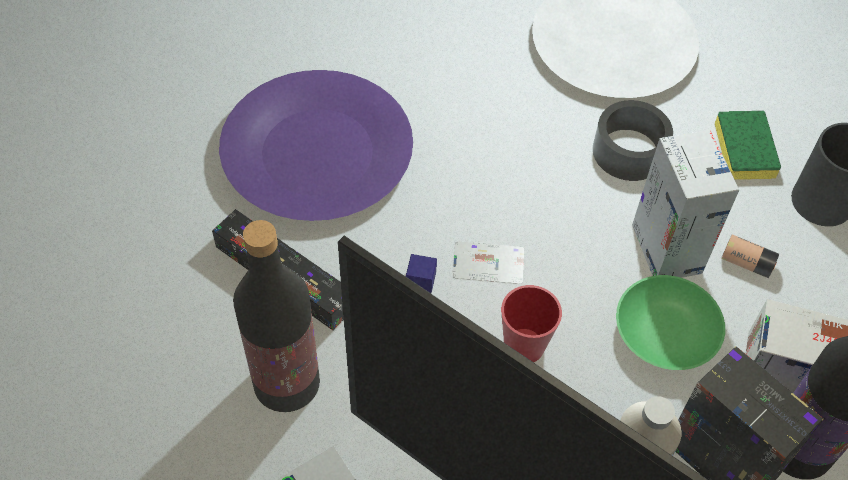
The distance from the camera to the cube located at [422, 271] comes out to 4.2 ft.
The bowl located at [670, 322] sits 4.2 ft from the camera.
From the lens, the cup located at [530, 319] is about 4.2 ft away.
Judging by eye, the surface at [226, 304] is 4.2 ft from the camera.
In the real scene, the surface at [180, 346] and the surface at [717, 352] are separated by 2.0 ft, point to point.
The distance between the lens and the plate located at [316, 145] is 4.7 ft.
The surface at [766, 176] appears at a camera distance of 4.6 ft.
